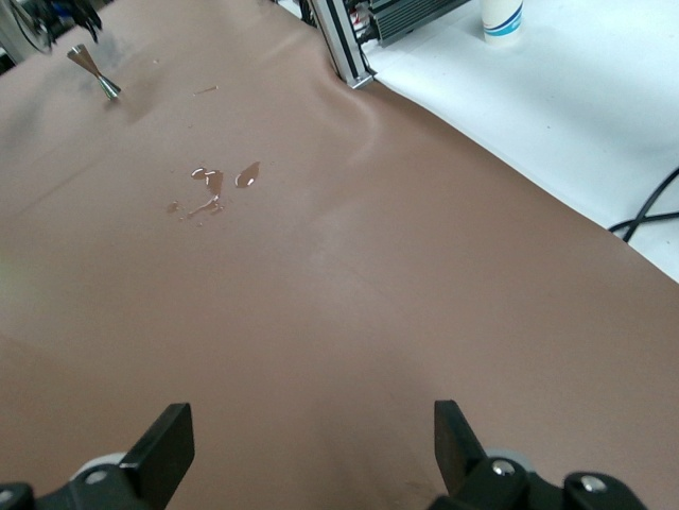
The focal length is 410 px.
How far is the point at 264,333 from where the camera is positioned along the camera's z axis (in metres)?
0.496

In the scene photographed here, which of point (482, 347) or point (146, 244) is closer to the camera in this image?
point (482, 347)

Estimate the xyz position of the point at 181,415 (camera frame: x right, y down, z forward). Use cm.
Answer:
(-5.5, 5.4, 13.9)

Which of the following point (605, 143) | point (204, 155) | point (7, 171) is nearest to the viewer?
point (605, 143)

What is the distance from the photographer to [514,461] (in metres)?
0.105

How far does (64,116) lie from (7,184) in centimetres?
23.0

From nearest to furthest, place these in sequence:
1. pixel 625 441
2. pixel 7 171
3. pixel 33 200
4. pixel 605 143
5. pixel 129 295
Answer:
pixel 625 441 < pixel 605 143 < pixel 129 295 < pixel 33 200 < pixel 7 171

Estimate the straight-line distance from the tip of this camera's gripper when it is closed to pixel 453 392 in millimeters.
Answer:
263

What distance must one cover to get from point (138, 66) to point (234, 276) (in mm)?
826

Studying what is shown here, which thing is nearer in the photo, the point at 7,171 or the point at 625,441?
the point at 625,441

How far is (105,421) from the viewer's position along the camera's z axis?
19.92 inches

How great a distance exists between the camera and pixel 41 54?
1.412m

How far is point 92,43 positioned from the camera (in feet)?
4.262

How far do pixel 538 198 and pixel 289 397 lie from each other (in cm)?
35.6

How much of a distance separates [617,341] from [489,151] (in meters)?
0.270

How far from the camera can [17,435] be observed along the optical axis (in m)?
0.542

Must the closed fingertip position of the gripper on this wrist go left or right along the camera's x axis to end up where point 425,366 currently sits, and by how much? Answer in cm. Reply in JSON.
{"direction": "right", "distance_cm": 9.5}

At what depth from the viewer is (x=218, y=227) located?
625 millimetres

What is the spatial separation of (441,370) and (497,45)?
52.2 cm

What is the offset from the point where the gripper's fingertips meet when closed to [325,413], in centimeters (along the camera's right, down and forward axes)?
(-0.6, 10.1, 25.6)

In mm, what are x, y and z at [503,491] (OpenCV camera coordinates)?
(37, 54, 95)

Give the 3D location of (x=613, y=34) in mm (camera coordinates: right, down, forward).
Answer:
(382, -313, 573)

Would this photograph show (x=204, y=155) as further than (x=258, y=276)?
Yes

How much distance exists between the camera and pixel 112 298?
24.51 inches

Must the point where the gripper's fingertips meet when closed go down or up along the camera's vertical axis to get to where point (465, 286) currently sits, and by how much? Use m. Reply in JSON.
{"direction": "up", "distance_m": 0.028}

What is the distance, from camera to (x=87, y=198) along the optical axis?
0.801 meters

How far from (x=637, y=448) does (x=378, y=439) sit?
8.30 inches
